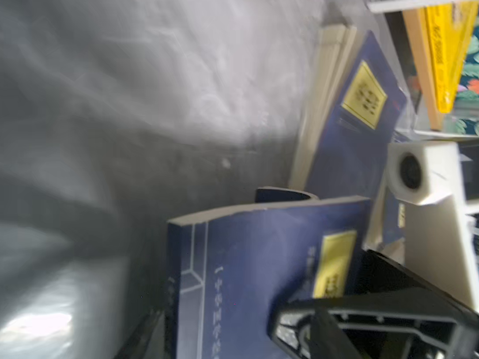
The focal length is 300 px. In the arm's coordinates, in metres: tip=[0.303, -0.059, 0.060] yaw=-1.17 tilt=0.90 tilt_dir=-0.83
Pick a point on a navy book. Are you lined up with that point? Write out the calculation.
Navy book: pixel (253, 254)
Spot straight below the gripper: (205, 307)
Gap right in the picture ~ 0.024 m
Gap up in the picture ~ 0.010 m
Picture right, in the arm's axes = (cos(yaw), sin(yaw)) = (cos(-1.17), sin(-1.17)) = (0.390, -0.921)
Picture up, in the arm's axes = (-sin(yaw), cos(yaw)) = (0.921, 0.390)
Move = gap right * picture right + gap up * picture up = 0.024 * (0.390, -0.921) + 0.010 * (0.921, 0.390) = (0.019, -0.018) m
Target = tip + move = (0.303, -0.059) + (0.019, -0.018) = (0.322, -0.077) m
Distance to move = sqrt(0.019**2 + (-0.018)**2) = 0.026 m
Lined up (within 0.02 m)? 0.026 >= 0.02, so no
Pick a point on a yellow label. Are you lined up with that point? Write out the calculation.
Yellow label: pixel (365, 99)
Spot straight below the gripper: (205, 307)
Gap right in the picture ~ 0.173 m
Gap up in the picture ~ 0.064 m
Picture right, in the arm's axes = (cos(yaw), sin(yaw)) = (cos(-1.17), sin(-1.17)) = (0.390, -0.921)
Picture up, in the arm's axes = (-sin(yaw), cos(yaw)) = (0.921, 0.390)
Move = gap right * picture right + gap up * picture up = 0.173 * (0.390, -0.921) + 0.064 * (0.921, 0.390) = (0.126, -0.134) m
Target = tip + move = (0.303, -0.059) + (0.126, -0.134) = (0.429, -0.193) m
Distance to move = sqrt(0.126**2 + (-0.134)**2) = 0.184 m
Lined up (within 0.02 m)? 0.184 >= 0.02, so no
